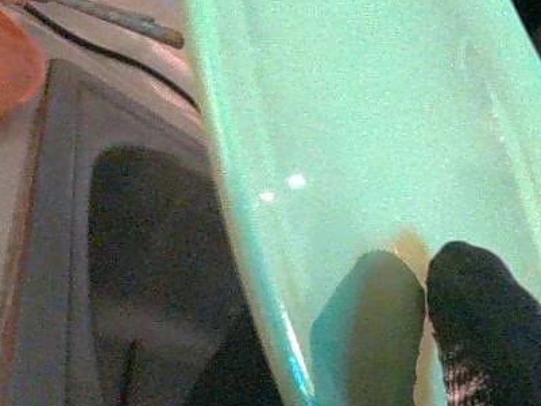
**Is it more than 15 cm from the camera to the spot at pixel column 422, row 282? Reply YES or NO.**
NO

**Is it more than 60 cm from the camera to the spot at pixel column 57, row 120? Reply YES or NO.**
NO

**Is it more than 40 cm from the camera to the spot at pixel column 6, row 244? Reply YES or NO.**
NO

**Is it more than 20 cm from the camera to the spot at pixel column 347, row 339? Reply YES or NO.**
NO

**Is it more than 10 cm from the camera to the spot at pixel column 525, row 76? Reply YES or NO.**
YES

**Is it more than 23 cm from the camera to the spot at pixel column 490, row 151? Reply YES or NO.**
NO

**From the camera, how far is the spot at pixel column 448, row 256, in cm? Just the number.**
8.6

